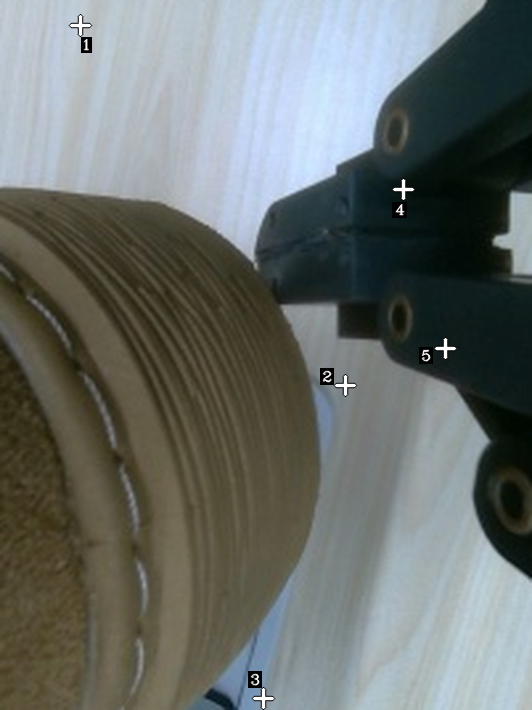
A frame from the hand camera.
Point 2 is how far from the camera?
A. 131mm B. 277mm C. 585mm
B.
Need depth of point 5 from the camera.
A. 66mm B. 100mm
A.
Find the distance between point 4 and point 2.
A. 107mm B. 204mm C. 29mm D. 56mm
B.
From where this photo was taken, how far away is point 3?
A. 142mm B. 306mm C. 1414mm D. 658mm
B.
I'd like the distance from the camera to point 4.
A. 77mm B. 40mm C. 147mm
A.
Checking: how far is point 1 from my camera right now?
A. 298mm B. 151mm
A.
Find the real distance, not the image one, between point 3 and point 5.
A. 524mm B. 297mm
B.
